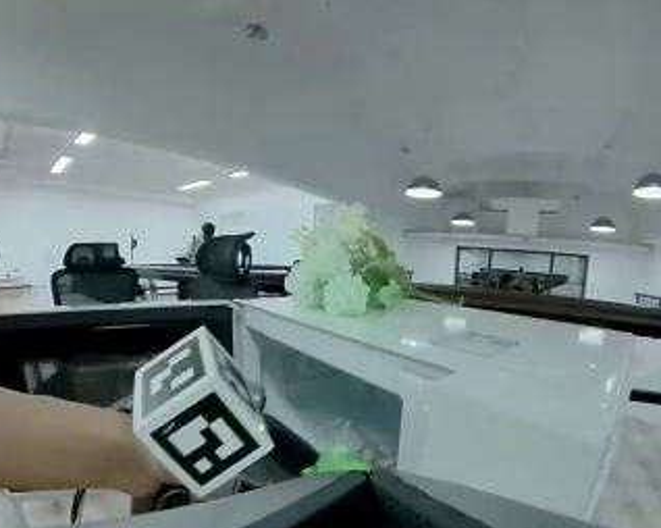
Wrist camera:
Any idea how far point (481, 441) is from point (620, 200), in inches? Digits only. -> 306.2
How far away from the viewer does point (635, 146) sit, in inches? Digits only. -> 137.3
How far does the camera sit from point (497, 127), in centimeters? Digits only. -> 447.5
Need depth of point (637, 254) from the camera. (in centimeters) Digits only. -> 521.6
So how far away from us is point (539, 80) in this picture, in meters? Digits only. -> 3.265
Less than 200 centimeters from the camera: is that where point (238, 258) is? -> yes
